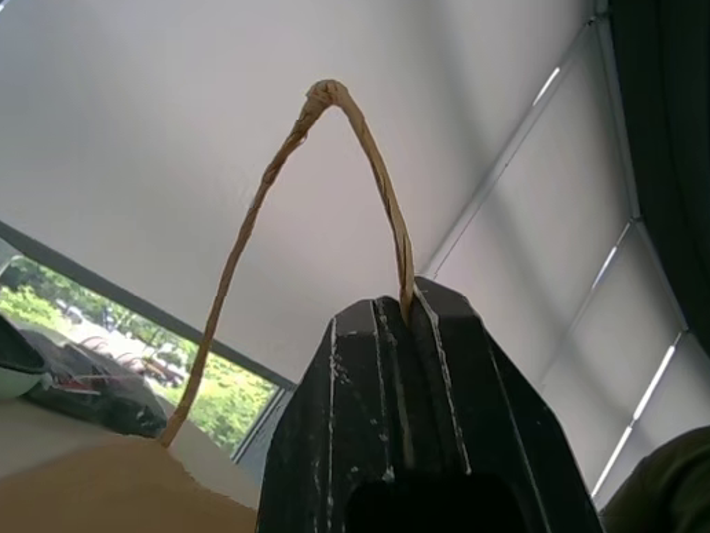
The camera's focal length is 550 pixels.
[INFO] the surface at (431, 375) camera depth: 68 mm.
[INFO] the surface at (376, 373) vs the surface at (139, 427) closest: The surface at (376, 373).
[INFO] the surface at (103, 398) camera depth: 617 mm.
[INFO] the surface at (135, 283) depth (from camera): 1002 mm.
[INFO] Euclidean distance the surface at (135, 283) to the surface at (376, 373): 1019 mm.
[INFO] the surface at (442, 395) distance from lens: 65 mm.
